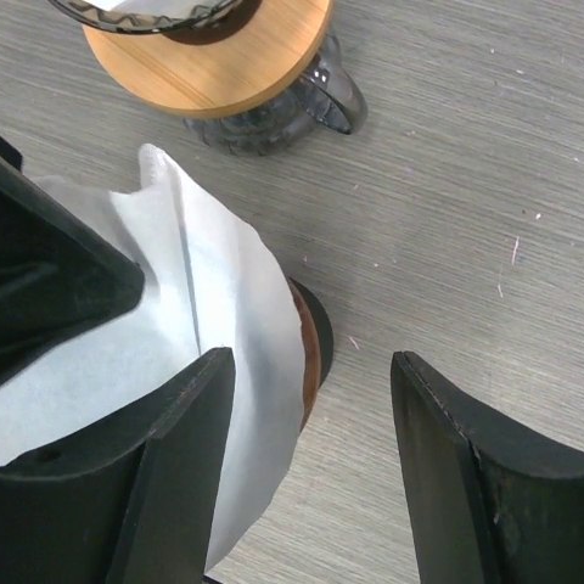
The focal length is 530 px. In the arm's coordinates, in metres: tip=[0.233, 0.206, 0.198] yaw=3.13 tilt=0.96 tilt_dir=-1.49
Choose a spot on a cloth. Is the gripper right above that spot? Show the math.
Cloth: pixel (217, 303)
Going straight down, the gripper lands at: (350, 350)
Offset right in the image: about -0.024 m
Offset up in the image: about 0.016 m
Image right, in the arm's axes = (cos(yaw), sin(yaw)) = (cos(3.13), sin(3.13)) = (-1.000, 0.012)
Image up, in the arm's axes = (-sin(yaw), cos(yaw)) = (-0.012, -1.000)
Move = offset right * image right + offset up * image up = -0.024 * (-1.000, 0.012) + 0.016 * (-0.012, -1.000) = (0.024, -0.016) m
New position = tip + move = (0.233, 0.206) + (0.024, -0.016) = (0.257, 0.190) m
Distance to move = sqrt(0.024^2 + (-0.016)^2) = 0.029 m
Lined up (within 0.02 m)? 0.029 >= 0.02, so no
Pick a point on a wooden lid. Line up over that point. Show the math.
Wooden lid: pixel (213, 79)
Going straight down, the gripper lands at: (350, 350)
Offset right in the image: about -0.054 m
Offset up in the image: about 0.122 m
Image right, in the arm's axes = (cos(yaw), sin(yaw)) = (cos(3.13), sin(3.13)) = (-1.000, 0.012)
Image up, in the arm's axes = (-sin(yaw), cos(yaw)) = (-0.012, -1.000)
Move = offset right * image right + offset up * image up = -0.054 * (-1.000, 0.012) + 0.122 * (-0.012, -1.000) = (0.053, -0.123) m
New position = tip + move = (0.233, 0.206) + (0.053, -0.123) = (0.286, 0.083) m
Distance to move = sqrt(0.053^2 + (-0.123)^2) = 0.134 m
Lined up already (within 0.02 m)? 0.134 >= 0.02, so no
